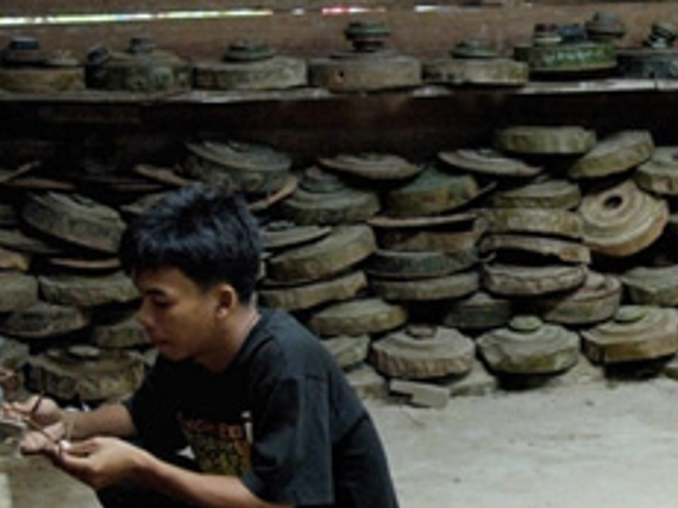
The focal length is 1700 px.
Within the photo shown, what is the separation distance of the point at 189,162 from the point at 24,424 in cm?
372

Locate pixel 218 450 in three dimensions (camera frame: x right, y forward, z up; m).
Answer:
(-0.26, 3.76, -0.43)

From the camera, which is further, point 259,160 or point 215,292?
point 259,160

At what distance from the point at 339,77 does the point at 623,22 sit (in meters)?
1.41

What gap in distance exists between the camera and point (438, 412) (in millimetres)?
6424

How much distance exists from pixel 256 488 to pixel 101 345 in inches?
121

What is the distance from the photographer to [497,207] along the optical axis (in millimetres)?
6831

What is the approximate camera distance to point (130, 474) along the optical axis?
10.9 ft

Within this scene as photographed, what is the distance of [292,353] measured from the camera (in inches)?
137

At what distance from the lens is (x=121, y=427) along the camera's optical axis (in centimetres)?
384

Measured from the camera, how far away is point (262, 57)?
6498mm

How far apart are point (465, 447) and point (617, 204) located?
1.44 m

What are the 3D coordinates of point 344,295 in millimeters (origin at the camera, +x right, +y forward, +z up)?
(24, 6612, -159)

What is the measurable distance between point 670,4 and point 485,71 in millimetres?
1132

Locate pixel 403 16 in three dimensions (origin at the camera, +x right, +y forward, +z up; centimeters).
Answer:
(26, 697, 97)

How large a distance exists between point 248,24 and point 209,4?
169mm

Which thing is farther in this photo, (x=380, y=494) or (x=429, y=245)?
(x=429, y=245)

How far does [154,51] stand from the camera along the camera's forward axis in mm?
6526

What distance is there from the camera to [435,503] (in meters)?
5.39

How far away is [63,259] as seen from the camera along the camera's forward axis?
20.9 ft

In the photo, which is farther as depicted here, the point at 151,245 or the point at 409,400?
the point at 409,400
